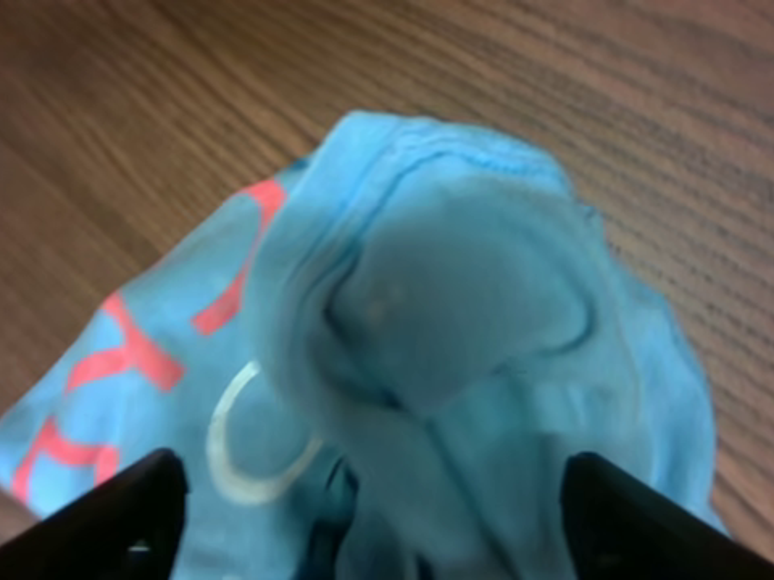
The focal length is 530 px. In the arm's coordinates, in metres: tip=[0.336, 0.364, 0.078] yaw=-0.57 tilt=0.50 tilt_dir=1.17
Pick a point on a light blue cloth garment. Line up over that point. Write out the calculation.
Light blue cloth garment: at (447, 340)
Spot straight below the gripper: (378, 457)
Offset right in the image ≈ 0.013 m
Offset up in the image ≈ 0.025 m
Image right, in the arm's axes = (cos(yaw), sin(yaw)) = (cos(-0.57), sin(-0.57)) = (0.842, -0.540)
Image up, in the arm's axes = (-sin(yaw), cos(yaw)) = (0.540, 0.842)
Move = offset right · image right + offset up · image up = 0.013 · (0.842, -0.540) + 0.025 · (0.540, 0.842) = (0.024, 0.014) m
New position = tip + move = (0.336, 0.364) + (0.024, 0.014) = (0.360, 0.378) m
Length of the move = √(0.024² + 0.014²) = 0.028 m
Lined up already (within 0.02 m)? 0.028 ≥ 0.02, so no
